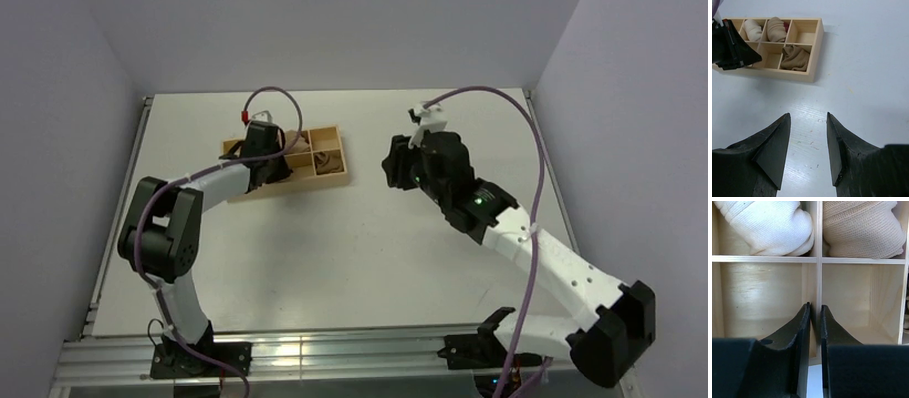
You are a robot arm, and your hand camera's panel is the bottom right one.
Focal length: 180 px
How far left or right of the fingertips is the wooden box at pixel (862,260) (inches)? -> 1.3 in right
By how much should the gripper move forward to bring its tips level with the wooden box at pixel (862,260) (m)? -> approx. 0.022 m
